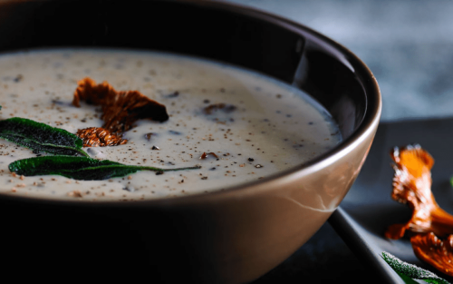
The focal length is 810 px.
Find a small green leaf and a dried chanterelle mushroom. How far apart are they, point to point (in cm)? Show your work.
Small green leaf: pixel (78, 167), depth ≈ 20.6 cm
Dried chanterelle mushroom: pixel (119, 105), depth ≈ 24.6 cm
Gap in the image plane ≈ 1.8 cm
Depth gap = 24.6 - 20.6 = 4.0 cm
Total distance = √(gap in the image plane² + depth gap²) = √(1.8² + 4.0²) = 4.4 cm
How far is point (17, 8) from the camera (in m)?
0.283
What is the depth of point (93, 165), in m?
0.206
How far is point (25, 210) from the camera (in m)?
0.170
